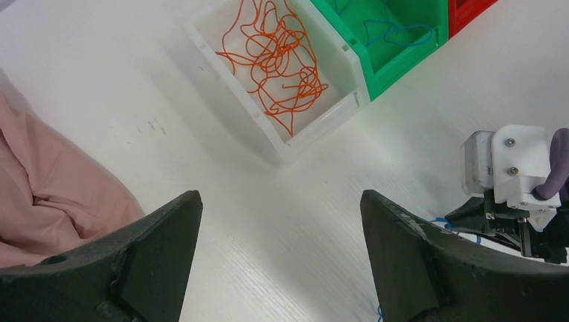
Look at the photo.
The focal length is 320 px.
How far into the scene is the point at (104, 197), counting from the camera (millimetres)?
355 millimetres.
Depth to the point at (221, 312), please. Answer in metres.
0.360 metres.
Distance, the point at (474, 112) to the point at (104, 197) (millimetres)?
450 millimetres.
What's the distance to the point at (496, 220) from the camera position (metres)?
0.238 metres.
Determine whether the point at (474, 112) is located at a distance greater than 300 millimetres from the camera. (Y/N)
Y.
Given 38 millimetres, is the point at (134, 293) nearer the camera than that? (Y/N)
N.
